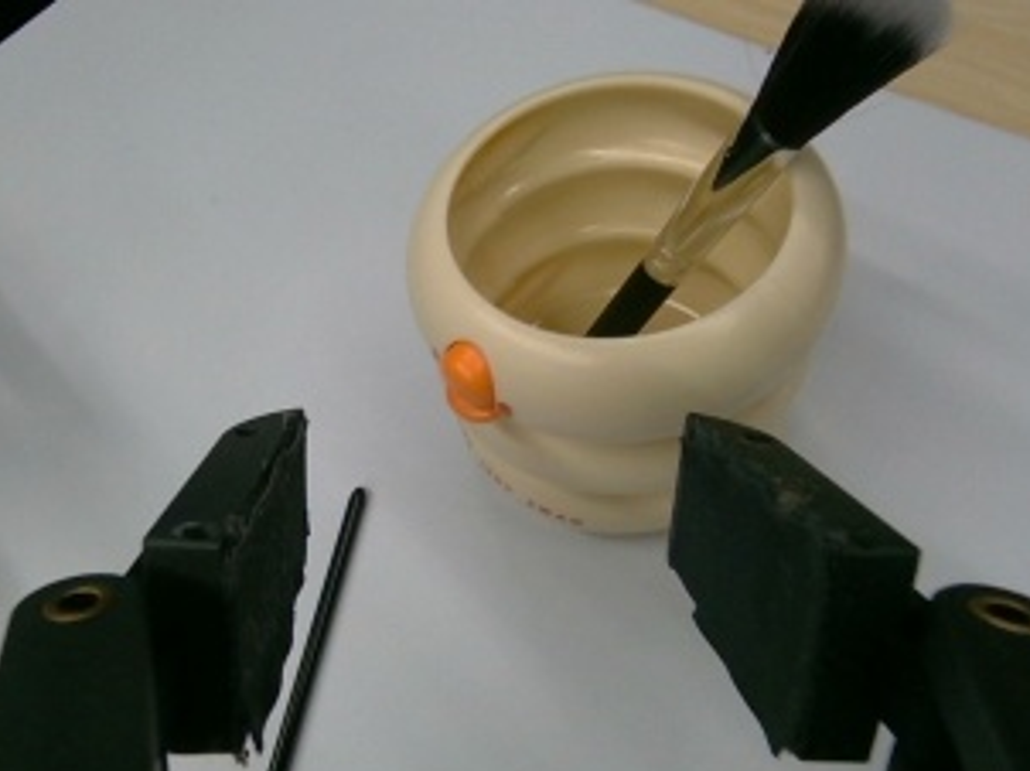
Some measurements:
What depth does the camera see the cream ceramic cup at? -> It's 8.9 inches away.
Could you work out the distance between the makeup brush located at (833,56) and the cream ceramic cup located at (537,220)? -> The distance is about 3.9 inches.
